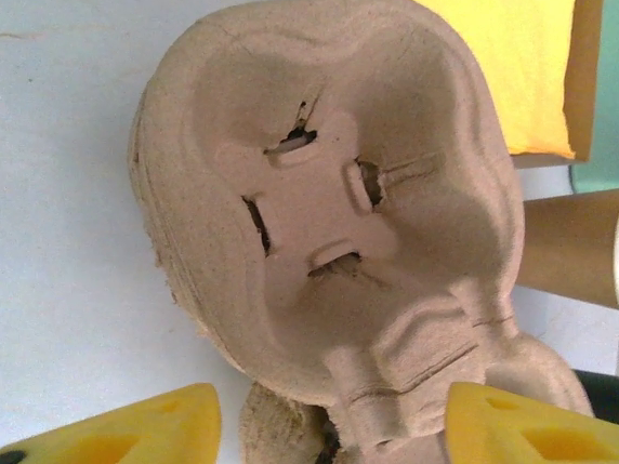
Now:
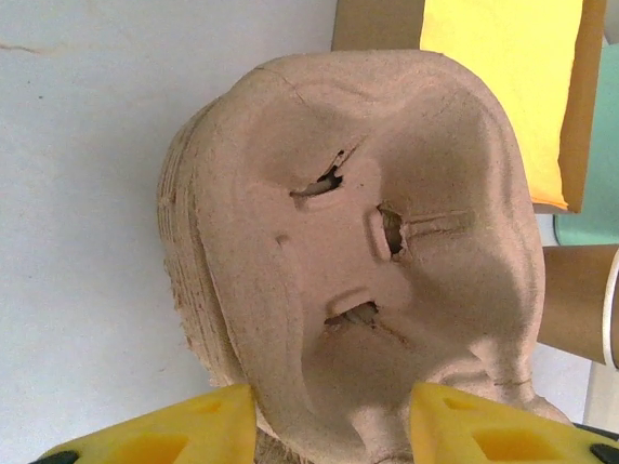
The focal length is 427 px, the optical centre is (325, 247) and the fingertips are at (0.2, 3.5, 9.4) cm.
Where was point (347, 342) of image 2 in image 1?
[328, 290]
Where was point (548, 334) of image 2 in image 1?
[561, 284]
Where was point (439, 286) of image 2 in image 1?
[421, 232]
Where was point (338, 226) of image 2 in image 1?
[315, 181]
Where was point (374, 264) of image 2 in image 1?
[356, 216]
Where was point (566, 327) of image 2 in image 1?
[579, 275]
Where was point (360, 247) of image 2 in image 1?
[340, 200]
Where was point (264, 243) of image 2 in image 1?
[218, 191]
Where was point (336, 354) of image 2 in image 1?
[317, 302]
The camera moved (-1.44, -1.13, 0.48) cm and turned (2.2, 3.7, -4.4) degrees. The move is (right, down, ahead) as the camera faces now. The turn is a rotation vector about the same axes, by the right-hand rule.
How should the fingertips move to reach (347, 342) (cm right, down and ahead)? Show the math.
Same point in image 1: (328, 290)
Lens distortion: small
Without the rotation = (328, 290) rotated by (-2.2, -3.7, 4.4) degrees = (296, 306)
Parallax in x = 296 − 347 = -51 px
Pixels from centre = 296 − 325 = -29 px
Depth = (focal length × move right − pixels from centre × move ahead) / parallax = (427 × (-1.44) − (-29) × 0.48) / (-51) = (-614.88 − (-13.92)) / (-51) = -600.96 / (-51) = 11.8 cm
Right of the camera = (x − centre x) × depth / focal length = (347 − 325) × 11.8 / 427 = 0.6 cm
Down from the camera = (y − centre y) × depth / focal length = (342 − 247) × 11.8 / 427 = 2.6 cm
Offset = (right, down, depth) − fingertips = (0.6, 2.6, 11.8) − (0.2, 3.5, 9.4) = (0.4, -0.9, 2.4) cm
Between the fingers? no
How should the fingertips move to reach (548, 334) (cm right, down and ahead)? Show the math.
Same point in image 1: (561, 284)
Lens distortion: small
Without the rotation = (561, 284) rotated by (-2.2, -3.7, 4.4) degrees = (523, 316)
Parallax in x = 523 − 548 = -25 px
Pixels from centre = 523 − 325 = 198 px
Depth = (focal length × move right − pixels from centre × move ahead) / parallax = (427 × (-1.44) − 198 × 0.48) / (-25) = (-614.88 − 95.04) / (-25) = -709.92 / (-25) = 28.4 cm
Right of the camera ≈ 15.0 cm
Down from the camera ≈ 5.9 cm
Offset = (right, down, depth) − fingertips = (15.0, 5.9, 28.4) − (0.2, 3.5, 9.4) = (14.8, 2.4, 19.0) cm
Between the fingers? no
